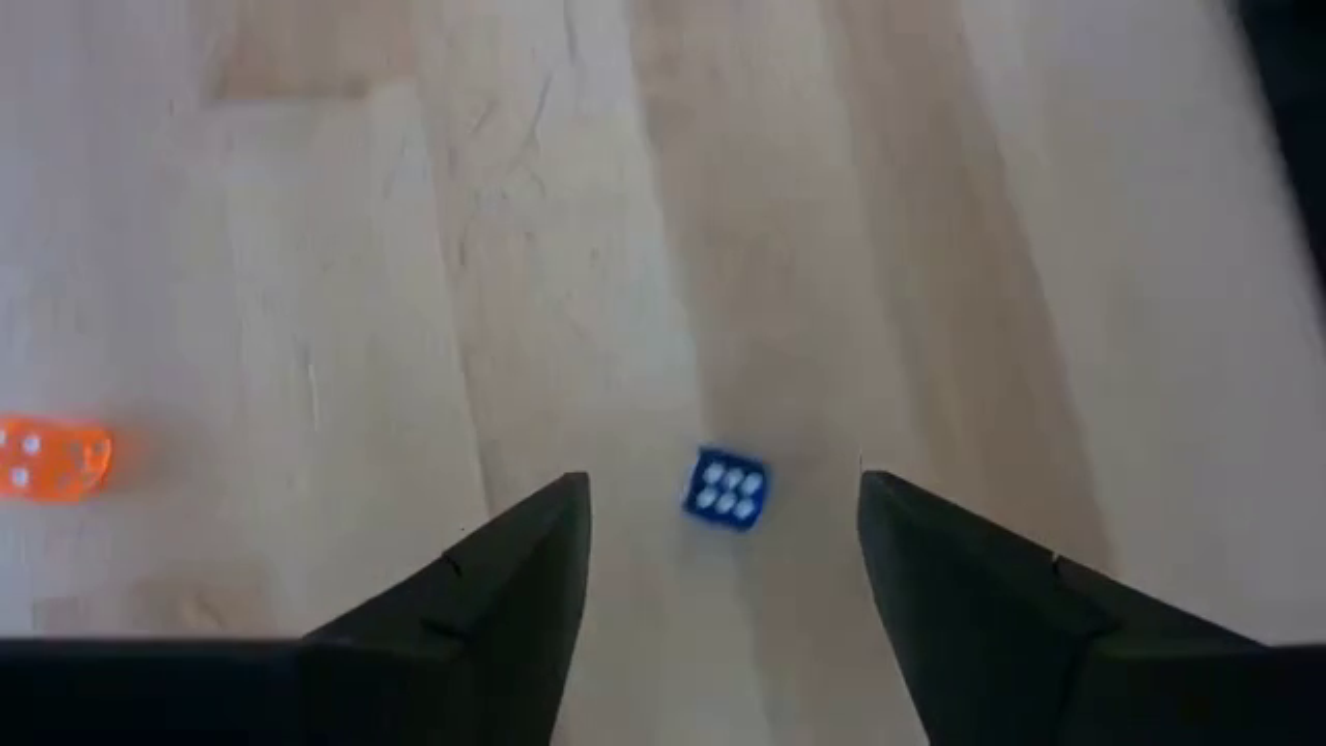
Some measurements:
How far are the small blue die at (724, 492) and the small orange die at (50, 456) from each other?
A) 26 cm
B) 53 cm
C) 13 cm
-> C
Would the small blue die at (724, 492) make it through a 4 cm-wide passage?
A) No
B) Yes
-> B
